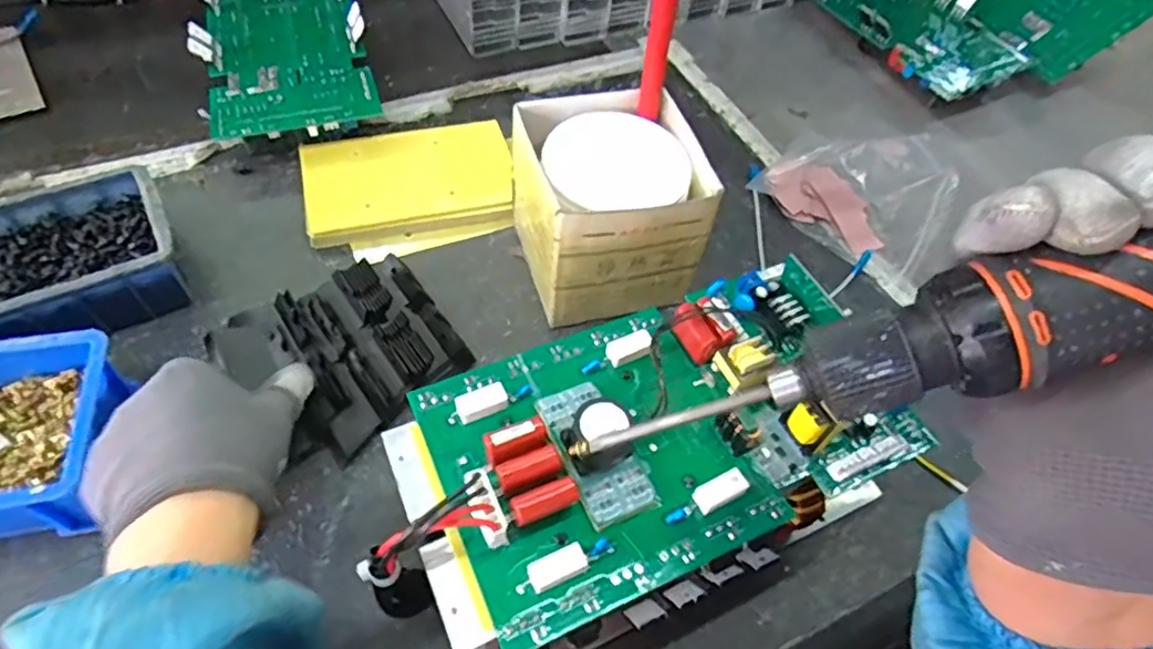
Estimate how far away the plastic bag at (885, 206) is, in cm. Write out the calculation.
Opposite edges: (748, 185), (959, 185)
Real size ≈ 17.3 cm
Size in pixels = 959 − 748 = 211 px
Focal length ≈ 650 px
Distance from the camera = focal length × real size / size in pixels = 650 × 17.3 / 211 = 53.3 cm
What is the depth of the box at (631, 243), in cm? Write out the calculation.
Opposite edges: (616, 90), (616, 316)
Real size ≈ 15.9 cm
Size in pixels = 316 − 90 = 226 px
Distance from the camera = focal length × real size / size in pixels = 650 × 15.9 / 226 = 45.7 cm
